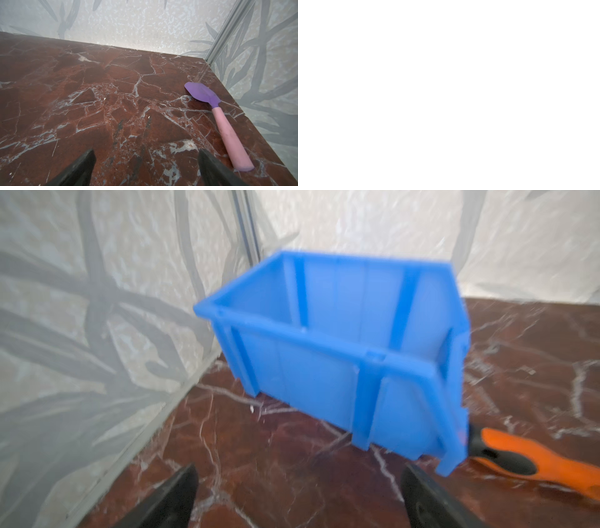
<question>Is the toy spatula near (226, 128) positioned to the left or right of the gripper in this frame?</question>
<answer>right</answer>
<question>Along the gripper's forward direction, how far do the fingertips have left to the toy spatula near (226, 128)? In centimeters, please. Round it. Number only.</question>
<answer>8</answer>
